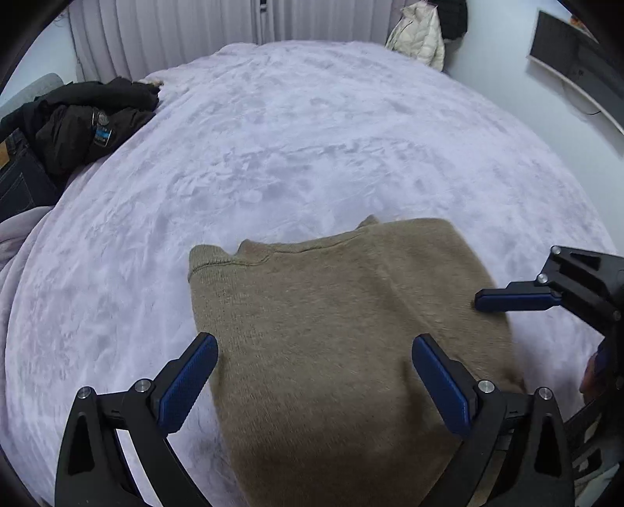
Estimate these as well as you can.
Question: depth check: the folded tan sweater located at (343, 312) vs the lavender bed located at (272, 148), which is farther
Answer: the lavender bed

Question: Can you measure the folded tan sweater located at (343, 312) to the lavender bed located at (272, 148), in millimeters?
Answer: 259 mm

Question: If you stretched a string from the surface at (335, 312) straight to the surface at (496, 204), how long would it be, in millimeters?
Answer: 285 mm

Question: What's the length of the vector from the surface at (266, 453) to the surface at (362, 269), in millimeters?
Answer: 135 mm

Question: Checking: how far is the surface at (285, 387) from the surface at (368, 159), in millimeters?
Answer: 288 mm

Question: depth of the surface at (362, 269)
Report lengths in millimeters.
Answer: 171 mm

Question: What depth would a depth sensor at the camera report for the surface at (489, 331), in millimeters?
Answer: 122 mm

Question: Quick sanity check: the surface at (368, 159) more than 570 mm out from the camera?
Answer: no

